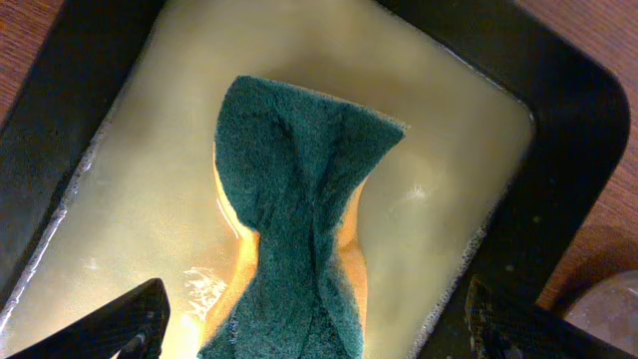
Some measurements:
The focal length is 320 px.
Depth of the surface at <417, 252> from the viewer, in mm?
157

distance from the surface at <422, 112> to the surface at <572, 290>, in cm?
13.3

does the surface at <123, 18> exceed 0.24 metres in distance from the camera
No

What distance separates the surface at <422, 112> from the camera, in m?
0.150

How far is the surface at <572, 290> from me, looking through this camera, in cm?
17.7

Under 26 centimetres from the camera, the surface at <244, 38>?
Yes

